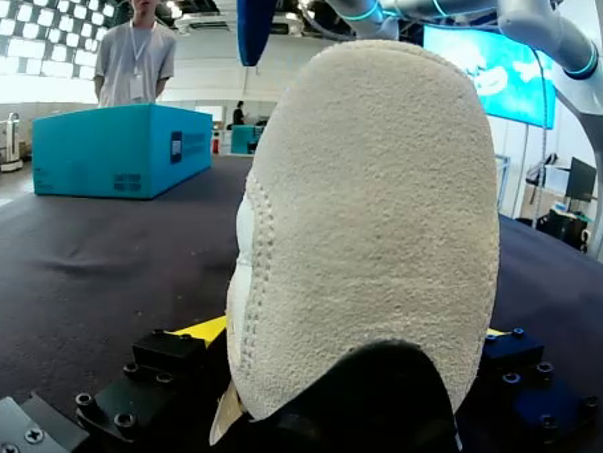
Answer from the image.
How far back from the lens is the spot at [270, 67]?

~5874 millimetres

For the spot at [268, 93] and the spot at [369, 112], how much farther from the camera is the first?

~5958 millimetres

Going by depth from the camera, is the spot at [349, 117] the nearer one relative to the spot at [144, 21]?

yes

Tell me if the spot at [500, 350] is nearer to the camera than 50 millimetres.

no

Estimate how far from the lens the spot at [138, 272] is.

~192 millimetres

